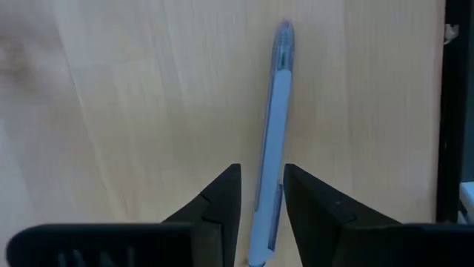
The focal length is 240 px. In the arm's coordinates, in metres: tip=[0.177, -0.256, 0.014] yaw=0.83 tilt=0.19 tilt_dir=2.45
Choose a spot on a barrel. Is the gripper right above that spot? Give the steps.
Barrel: at (268, 204)
Going straight down, the gripper lands at: (257, 162)
Gap right in the picture ≈ 0.007 m
Gap up in the picture ≈ -0.025 m
Picture right, in the arm's axes = (cos(yaw), sin(yaw)) = (cos(0.83), sin(0.83)) = (0.675, 0.738)
Picture up, in the arm's axes = (-sin(yaw), cos(yaw)) = (-0.738, 0.675)
Move = gap right · picture right + gap up · picture up = 0.007 · (0.675, 0.738) + (-0.025) · (-0.738, 0.675) = (0.023, -0.012) m
New position = tip + move = (0.177, -0.256) + (0.023, -0.012) = (0.200, -0.268) m
Length of the move = √(0.023² + (-0.012)²) = 0.026 m
Lined up (within 0.02 m)? 0.026 ≥ 0.02, so no
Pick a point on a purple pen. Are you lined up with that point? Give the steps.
Purple pen: at (281, 89)
Going straight down, the gripper lands at: (257, 162)
Gap right in the picture ≈ 0.012 m
Gap up in the picture ≈ 0.039 m
Picture right, in the arm's axes = (cos(yaw), sin(yaw)) = (cos(0.83), sin(0.83)) = (0.675, 0.738)
Picture up, in the arm's axes = (-sin(yaw), cos(yaw)) = (-0.738, 0.675)
Move = gap right · picture right + gap up · picture up = 0.012 · (0.675, 0.738) + 0.039 · (-0.738, 0.675) = (-0.021, 0.035) m
New position = tip + move = (0.177, -0.256) + (-0.021, 0.035) = (0.156, -0.221) m
Length of the move = √((-0.021)² + 0.035²) = 0.041 m
Lined up (within 0.02 m)? 0.041 ≥ 0.02, so no
